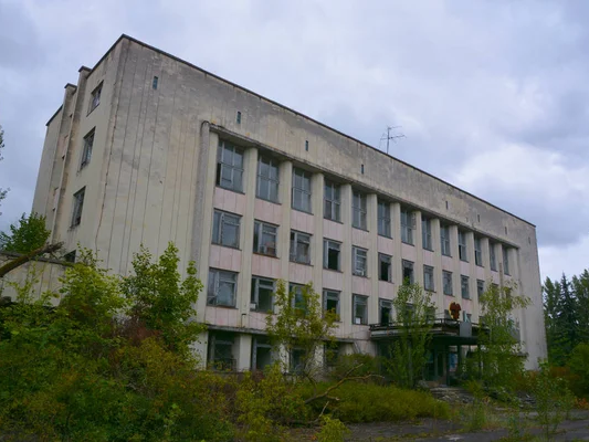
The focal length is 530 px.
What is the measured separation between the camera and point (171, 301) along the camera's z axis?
51.7 ft

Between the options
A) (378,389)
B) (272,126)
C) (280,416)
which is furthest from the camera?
(272,126)

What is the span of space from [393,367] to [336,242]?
7.63 metres

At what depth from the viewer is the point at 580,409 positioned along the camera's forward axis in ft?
76.2

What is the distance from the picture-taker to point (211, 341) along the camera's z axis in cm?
2172

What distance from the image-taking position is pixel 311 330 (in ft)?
49.4

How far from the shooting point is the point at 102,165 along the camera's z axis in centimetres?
2038

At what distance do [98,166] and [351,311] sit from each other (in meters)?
14.0

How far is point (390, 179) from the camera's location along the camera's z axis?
31201 mm

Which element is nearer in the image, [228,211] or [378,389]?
[378,389]

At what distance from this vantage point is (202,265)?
858 inches

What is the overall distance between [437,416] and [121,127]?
15.6 meters

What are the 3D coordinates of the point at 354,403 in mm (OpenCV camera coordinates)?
(1738, 5327, 15548)

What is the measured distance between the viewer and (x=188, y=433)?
8757 mm

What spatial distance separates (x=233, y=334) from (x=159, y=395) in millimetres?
13554

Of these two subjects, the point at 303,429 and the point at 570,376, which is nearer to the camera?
the point at 303,429

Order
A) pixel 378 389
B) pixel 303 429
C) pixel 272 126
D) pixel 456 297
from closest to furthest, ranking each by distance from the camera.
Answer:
pixel 303 429 < pixel 378 389 < pixel 272 126 < pixel 456 297

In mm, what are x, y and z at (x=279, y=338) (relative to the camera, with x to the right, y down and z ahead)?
(-439, 3345, 15162)

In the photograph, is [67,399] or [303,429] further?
[303,429]

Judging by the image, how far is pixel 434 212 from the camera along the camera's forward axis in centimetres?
3339

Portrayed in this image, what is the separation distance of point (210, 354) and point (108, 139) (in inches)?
370

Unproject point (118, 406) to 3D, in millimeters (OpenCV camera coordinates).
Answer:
(-2912, 3068, 8829)

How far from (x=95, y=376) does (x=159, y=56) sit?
16932mm
